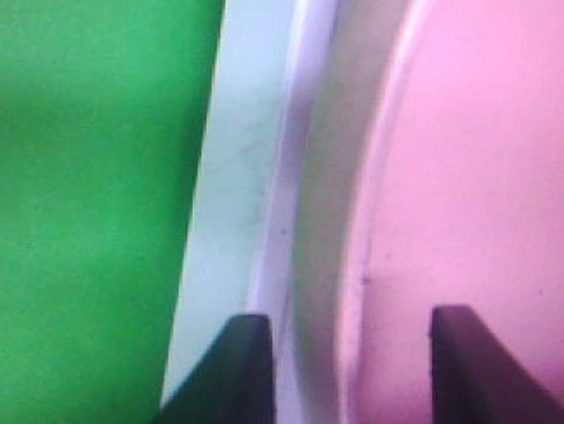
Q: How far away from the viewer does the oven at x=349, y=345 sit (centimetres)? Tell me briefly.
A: I don't see any oven in this image.
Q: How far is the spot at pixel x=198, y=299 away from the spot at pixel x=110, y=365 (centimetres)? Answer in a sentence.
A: The vector from the spot at pixel x=198, y=299 to the spot at pixel x=110, y=365 has a length of 3.8 centimetres.
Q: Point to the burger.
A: I don't see any burger in this image.
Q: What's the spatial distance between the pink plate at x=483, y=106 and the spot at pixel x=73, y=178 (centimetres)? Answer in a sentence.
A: The distance separating the pink plate at x=483, y=106 and the spot at pixel x=73, y=178 is roughly 8.5 centimetres.
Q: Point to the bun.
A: I can't answer that: there isn't a bun in the photo.
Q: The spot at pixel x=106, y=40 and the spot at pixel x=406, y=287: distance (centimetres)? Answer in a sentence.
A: A string stretched from the spot at pixel x=106, y=40 to the spot at pixel x=406, y=287 would measure 7.9 centimetres.
